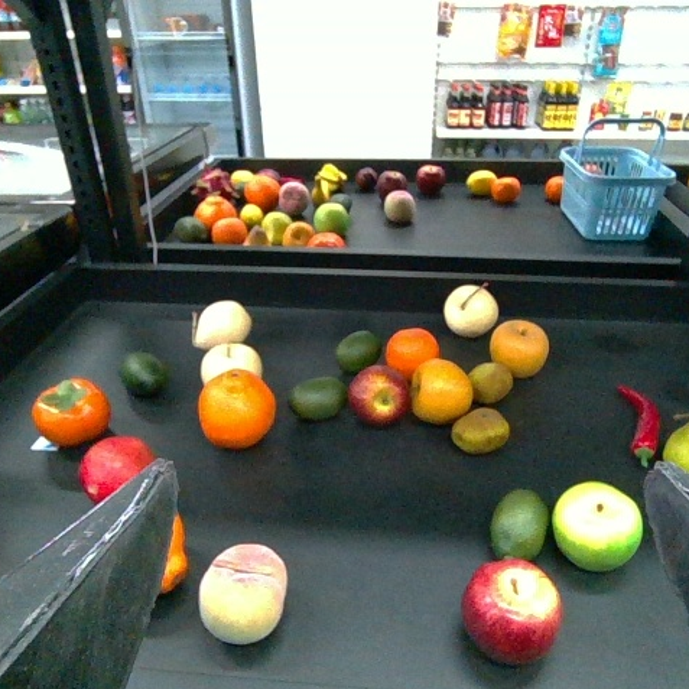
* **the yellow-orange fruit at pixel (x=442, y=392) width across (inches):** 3
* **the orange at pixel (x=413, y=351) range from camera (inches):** 33
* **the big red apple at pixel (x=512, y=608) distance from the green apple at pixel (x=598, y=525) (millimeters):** 143
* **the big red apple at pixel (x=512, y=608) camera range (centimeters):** 48
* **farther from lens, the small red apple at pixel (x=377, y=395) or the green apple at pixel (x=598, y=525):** small red apple
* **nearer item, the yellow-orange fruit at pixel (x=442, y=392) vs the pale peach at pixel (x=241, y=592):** pale peach
